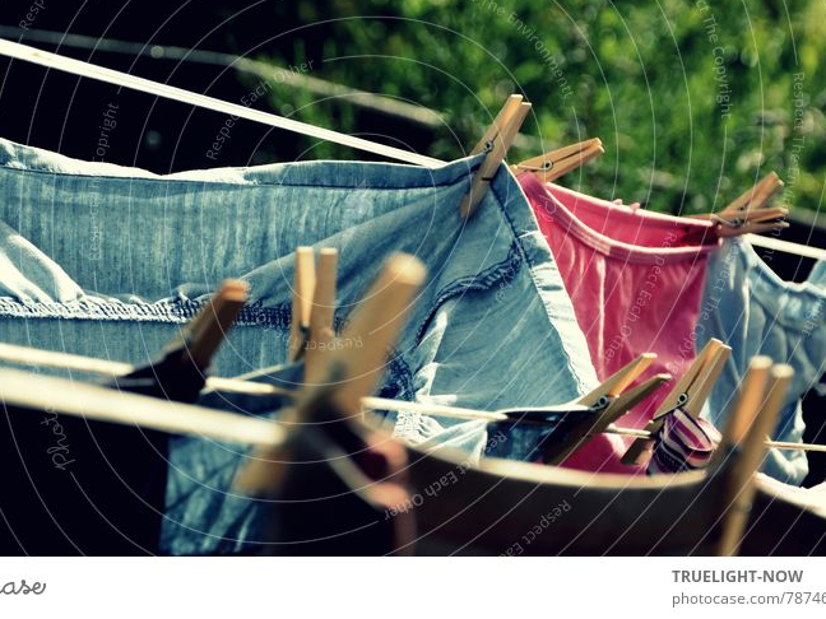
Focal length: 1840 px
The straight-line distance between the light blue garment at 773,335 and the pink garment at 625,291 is 0.15 m.
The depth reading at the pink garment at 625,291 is 1.36 m.
